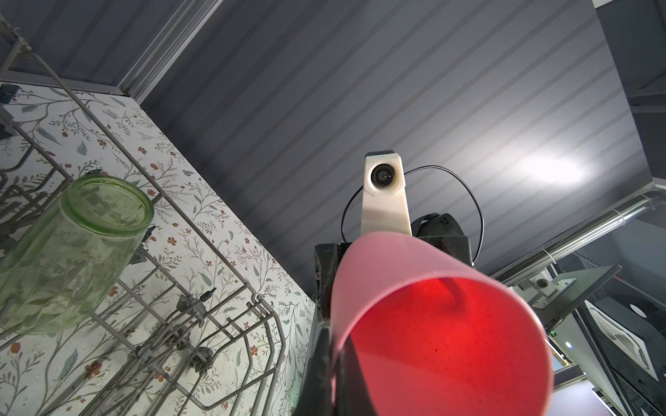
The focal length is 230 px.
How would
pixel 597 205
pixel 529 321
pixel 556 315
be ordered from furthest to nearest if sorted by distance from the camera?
pixel 597 205 > pixel 556 315 > pixel 529 321

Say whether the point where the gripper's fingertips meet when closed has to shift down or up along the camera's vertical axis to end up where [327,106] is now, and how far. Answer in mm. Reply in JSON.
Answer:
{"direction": "up", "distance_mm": 290}

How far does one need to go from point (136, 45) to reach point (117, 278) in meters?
0.533

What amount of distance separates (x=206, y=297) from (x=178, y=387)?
0.339ft

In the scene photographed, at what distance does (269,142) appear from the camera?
0.623 metres

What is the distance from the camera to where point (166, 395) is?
0.297m

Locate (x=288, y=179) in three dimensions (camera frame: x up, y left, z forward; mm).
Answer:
(74, 123, 651)

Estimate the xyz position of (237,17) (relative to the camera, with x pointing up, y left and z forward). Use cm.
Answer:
(41.4, 22.1, 54.0)

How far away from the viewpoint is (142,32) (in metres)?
0.496

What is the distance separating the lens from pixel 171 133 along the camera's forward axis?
0.629 meters

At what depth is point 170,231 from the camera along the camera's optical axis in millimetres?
443

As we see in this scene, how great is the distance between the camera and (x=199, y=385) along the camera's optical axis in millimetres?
340

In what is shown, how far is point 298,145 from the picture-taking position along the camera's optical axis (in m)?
0.621

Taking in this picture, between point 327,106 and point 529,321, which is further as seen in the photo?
point 327,106

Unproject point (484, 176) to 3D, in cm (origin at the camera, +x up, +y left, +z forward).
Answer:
(7.7, -40.3, 62.1)

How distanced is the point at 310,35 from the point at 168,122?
427mm

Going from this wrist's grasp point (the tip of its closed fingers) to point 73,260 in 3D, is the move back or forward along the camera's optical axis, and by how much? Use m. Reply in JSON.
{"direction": "forward", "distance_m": 0.094}

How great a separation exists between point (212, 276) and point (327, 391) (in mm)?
476

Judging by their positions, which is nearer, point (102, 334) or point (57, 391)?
point (57, 391)

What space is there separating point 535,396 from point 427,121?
596 mm

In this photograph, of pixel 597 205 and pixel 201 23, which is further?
pixel 597 205

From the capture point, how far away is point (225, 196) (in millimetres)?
676

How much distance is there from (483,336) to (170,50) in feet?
2.490

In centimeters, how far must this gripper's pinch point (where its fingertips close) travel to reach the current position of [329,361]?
2.1

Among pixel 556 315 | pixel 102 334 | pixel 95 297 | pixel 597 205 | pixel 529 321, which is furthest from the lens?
pixel 597 205

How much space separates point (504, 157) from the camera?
0.603 m

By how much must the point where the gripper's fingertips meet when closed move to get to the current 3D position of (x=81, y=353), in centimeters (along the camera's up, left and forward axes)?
(-10.3, 28.3, 16.6)
